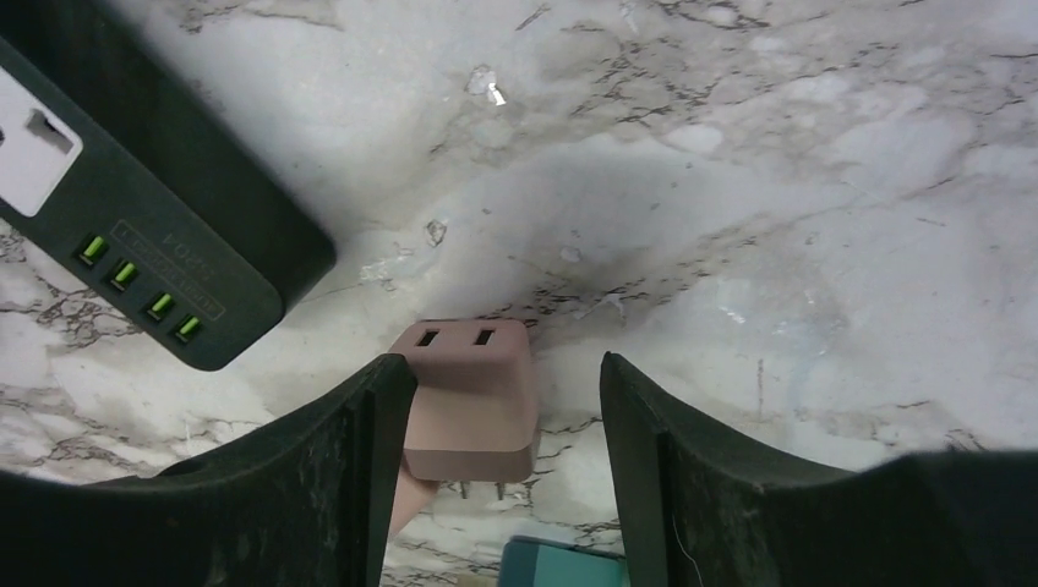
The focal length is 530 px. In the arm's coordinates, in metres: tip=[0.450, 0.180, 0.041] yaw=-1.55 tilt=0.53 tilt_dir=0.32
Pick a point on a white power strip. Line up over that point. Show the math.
White power strip: pixel (41, 146)
Spot straight below the gripper: (503, 363)
Offset right in the image: about -0.108 m
Offset up in the image: about 0.061 m
Image right, in the arm's axes = (cos(yaw), sin(yaw)) = (cos(-1.55), sin(-1.55)) = (0.021, -1.000)
Image up, in the arm's axes = (-sin(yaw), cos(yaw)) = (1.000, 0.021)
Move = offset right * image right + offset up * image up = -0.108 * (0.021, -1.000) + 0.061 * (1.000, 0.021) = (0.059, 0.109) m
Target = tip + move = (0.450, 0.180) + (0.059, 0.109) = (0.509, 0.289) m
Length of the move = sqrt(0.059^2 + 0.109^2) = 0.124 m
Already lined up (within 0.02 m)? 0.124 >= 0.02, so no
